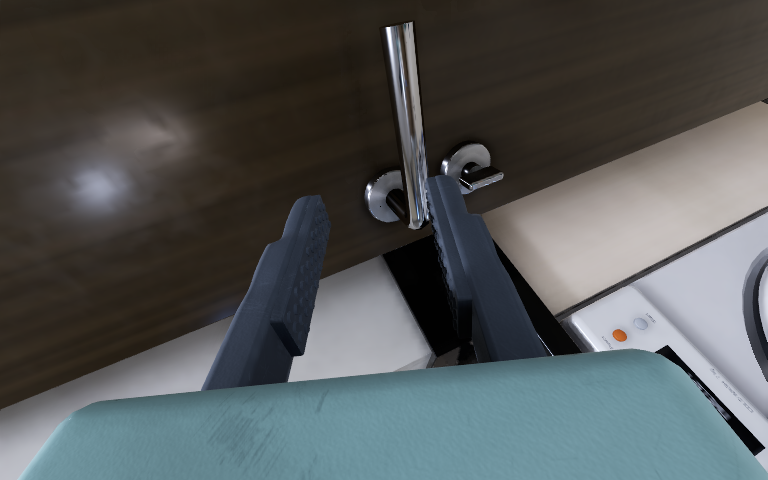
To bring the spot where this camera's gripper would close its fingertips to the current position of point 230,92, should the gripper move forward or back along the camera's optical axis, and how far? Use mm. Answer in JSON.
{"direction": "forward", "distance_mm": 66}

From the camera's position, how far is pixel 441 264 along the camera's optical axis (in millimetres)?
91

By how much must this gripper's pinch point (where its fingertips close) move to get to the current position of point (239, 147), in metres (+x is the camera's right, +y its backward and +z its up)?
(-0.098, -0.085, 0.043)

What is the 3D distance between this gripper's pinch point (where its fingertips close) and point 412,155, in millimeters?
74

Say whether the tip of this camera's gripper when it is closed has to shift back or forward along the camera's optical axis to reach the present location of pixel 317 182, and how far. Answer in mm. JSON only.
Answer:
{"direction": "forward", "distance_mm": 120}

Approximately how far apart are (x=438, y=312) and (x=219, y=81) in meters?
0.548

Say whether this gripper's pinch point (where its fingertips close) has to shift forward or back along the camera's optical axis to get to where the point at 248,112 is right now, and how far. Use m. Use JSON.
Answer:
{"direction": "forward", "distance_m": 0.075}

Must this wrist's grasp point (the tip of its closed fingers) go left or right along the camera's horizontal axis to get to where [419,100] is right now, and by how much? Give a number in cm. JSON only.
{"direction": "right", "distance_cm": 2.4}

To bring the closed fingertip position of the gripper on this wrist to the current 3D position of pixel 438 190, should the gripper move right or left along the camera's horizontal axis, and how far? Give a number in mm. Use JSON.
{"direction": "right", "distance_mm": 22}

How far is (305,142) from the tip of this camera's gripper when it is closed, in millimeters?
125

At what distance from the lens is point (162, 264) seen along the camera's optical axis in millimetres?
240

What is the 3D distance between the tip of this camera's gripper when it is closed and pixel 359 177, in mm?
137

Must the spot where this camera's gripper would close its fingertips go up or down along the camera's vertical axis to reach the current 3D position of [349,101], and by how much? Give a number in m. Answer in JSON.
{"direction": "up", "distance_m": 0.080}

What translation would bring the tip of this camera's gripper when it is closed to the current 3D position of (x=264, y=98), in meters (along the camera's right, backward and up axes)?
(-0.077, -0.075, 0.073)

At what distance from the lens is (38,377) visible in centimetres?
25.0

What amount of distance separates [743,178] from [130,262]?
0.961 meters

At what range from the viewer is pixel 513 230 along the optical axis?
54.3 centimetres

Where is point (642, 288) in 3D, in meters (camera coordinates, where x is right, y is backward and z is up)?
(0.390, -0.466, -0.073)

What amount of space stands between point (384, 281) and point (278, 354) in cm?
62.3

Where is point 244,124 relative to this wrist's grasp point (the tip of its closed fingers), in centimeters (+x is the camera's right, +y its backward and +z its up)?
(-9.2, -7.8, 5.6)
